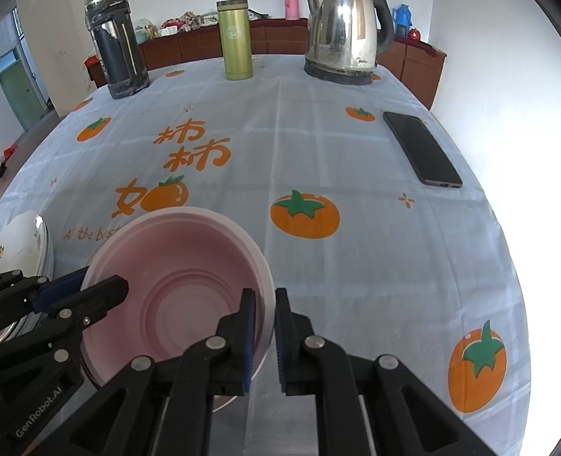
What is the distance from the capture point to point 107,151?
0.300 metres

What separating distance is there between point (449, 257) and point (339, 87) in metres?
0.375

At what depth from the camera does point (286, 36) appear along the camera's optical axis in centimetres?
155.7

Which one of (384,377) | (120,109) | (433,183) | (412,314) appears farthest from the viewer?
(120,109)

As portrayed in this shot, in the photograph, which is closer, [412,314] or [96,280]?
[96,280]

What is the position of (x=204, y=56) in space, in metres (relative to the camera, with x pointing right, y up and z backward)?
(-0.650, 1.572, -1.708)

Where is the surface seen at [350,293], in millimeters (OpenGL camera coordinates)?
(55, -50, -178)

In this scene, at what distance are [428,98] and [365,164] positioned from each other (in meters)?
2.357

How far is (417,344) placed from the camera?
0.495 feet

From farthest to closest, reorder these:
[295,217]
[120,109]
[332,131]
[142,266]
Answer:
[120,109] → [332,131] → [295,217] → [142,266]

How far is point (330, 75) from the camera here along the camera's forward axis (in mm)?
418

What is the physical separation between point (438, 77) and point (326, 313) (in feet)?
8.233

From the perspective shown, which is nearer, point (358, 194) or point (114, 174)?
point (358, 194)

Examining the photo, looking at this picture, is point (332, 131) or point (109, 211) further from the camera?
point (332, 131)

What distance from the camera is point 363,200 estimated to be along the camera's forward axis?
232 millimetres

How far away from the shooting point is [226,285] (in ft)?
0.500

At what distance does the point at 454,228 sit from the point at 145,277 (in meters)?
0.296

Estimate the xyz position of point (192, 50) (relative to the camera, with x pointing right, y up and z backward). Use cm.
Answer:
(-75.2, 162.7, -164.7)

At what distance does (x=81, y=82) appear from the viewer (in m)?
1.923

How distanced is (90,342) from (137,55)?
611 millimetres

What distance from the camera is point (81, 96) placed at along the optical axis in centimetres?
211.6

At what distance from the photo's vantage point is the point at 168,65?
68.70 inches
